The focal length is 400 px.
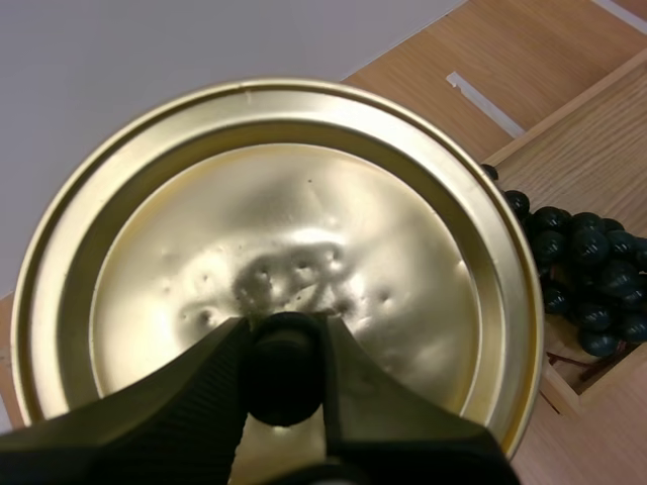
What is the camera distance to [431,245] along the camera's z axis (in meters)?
0.159

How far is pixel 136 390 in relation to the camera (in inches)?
3.03

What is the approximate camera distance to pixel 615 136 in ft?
1.000

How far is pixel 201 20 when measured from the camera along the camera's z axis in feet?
1.287

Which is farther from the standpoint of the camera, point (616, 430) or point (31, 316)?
point (616, 430)

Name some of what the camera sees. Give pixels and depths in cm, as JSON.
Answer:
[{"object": "grapes", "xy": [586, 272], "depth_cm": 22.6}]

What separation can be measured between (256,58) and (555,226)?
291 millimetres

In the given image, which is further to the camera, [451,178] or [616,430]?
[616,430]

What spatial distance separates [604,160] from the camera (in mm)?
299

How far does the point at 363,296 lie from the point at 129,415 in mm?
102

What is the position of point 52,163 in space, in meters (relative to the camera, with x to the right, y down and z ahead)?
(-0.247, -0.069, 0.345)

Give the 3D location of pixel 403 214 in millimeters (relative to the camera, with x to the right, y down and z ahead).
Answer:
(30, -11, 160)

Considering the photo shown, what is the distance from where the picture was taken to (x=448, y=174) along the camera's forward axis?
155 mm

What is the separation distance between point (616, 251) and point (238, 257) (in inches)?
8.36

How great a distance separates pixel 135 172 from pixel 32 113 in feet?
1.057

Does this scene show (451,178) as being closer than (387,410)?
No

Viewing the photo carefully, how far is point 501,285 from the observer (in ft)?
0.499

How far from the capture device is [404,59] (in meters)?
0.365
